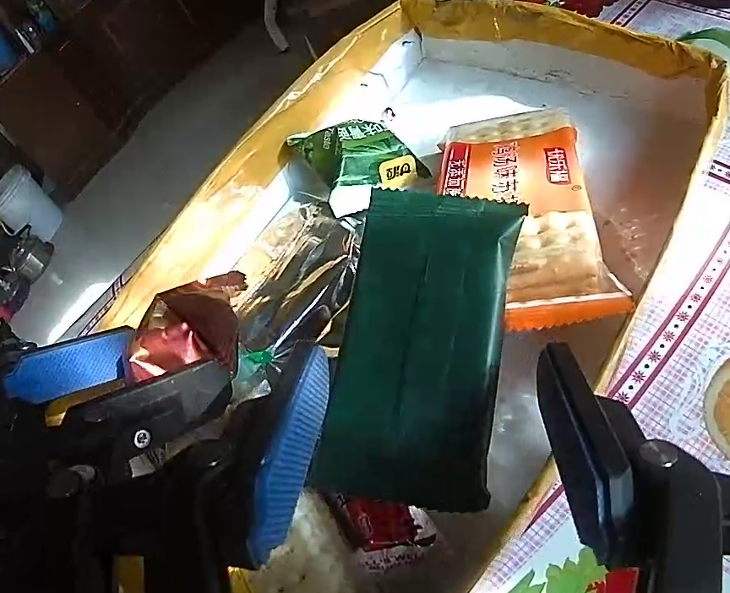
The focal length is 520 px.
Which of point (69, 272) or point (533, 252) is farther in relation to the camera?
point (69, 272)

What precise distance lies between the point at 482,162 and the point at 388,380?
9.7 centimetres

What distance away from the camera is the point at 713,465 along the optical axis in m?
0.13

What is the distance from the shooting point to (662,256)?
0.427 feet

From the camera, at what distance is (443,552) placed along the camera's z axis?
14.2 cm

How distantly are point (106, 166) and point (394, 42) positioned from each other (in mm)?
2579

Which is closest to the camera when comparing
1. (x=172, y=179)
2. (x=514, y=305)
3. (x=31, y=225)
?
(x=514, y=305)

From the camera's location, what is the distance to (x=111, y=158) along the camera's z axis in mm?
2440

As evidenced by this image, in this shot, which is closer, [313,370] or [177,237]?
[313,370]

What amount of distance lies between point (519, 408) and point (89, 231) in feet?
7.71

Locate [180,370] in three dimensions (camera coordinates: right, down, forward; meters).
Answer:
(-0.053, 0.022, 0.142)

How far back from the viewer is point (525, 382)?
172 mm

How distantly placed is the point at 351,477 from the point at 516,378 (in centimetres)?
7.0

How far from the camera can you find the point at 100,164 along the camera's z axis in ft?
8.07

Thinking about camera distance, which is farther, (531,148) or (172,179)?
(172,179)

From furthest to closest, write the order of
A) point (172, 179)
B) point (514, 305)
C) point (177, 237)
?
point (172, 179) > point (177, 237) > point (514, 305)

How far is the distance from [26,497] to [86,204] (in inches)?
102.20

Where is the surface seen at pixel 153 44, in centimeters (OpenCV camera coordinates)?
(-116.2, -126.9, 235.7)

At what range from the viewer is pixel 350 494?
0.14 m

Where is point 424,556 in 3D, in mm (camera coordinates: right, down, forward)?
(15, 78, 141)

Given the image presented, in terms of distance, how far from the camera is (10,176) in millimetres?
2134

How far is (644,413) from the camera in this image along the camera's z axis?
148 mm

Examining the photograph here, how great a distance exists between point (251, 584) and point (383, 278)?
101 millimetres
